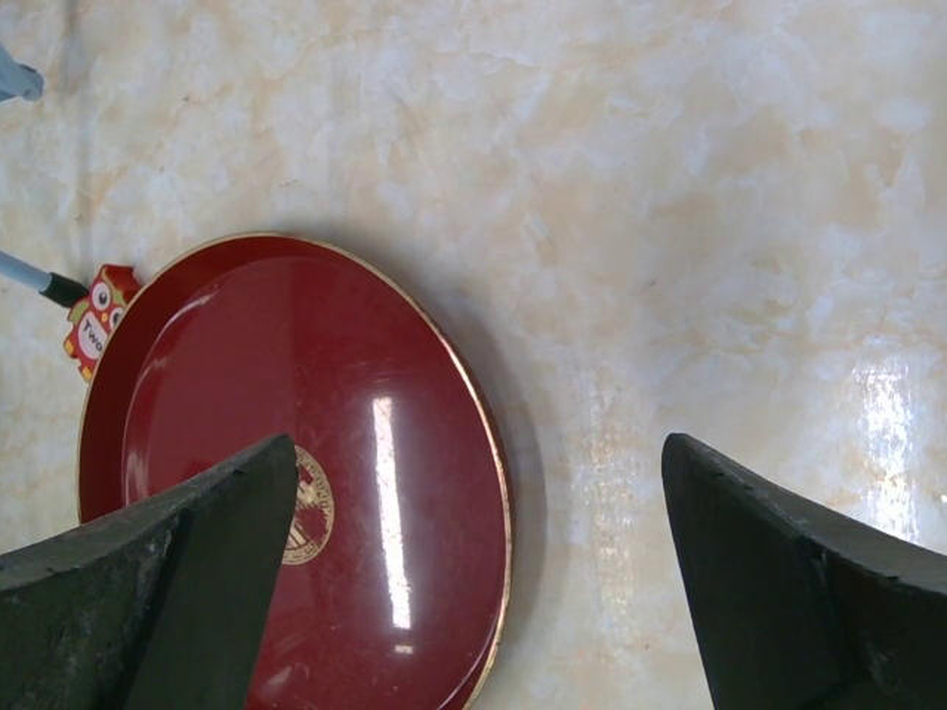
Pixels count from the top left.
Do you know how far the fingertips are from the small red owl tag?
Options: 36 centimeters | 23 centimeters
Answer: 36 centimeters
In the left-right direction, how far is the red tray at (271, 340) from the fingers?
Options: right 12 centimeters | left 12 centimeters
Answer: left 12 centimeters
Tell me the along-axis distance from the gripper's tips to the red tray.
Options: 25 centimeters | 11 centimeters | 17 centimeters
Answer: 17 centimeters
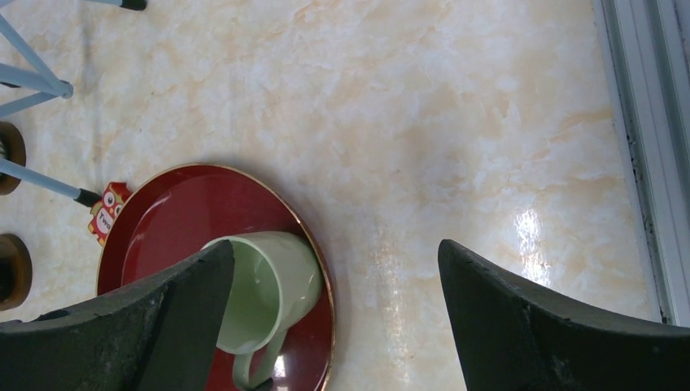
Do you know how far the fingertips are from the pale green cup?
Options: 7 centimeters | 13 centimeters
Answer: 13 centimeters
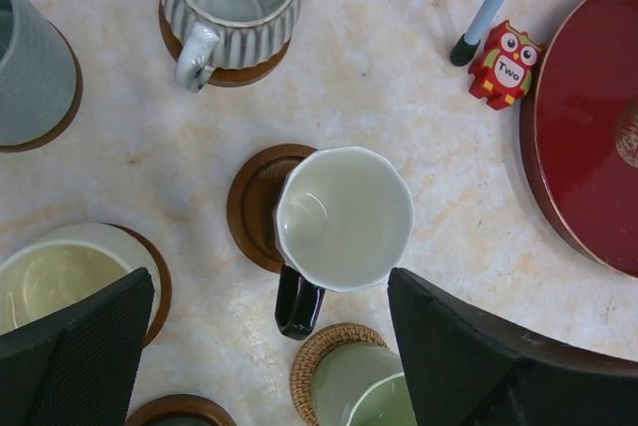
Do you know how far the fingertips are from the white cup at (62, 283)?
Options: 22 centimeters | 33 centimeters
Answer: 22 centimeters
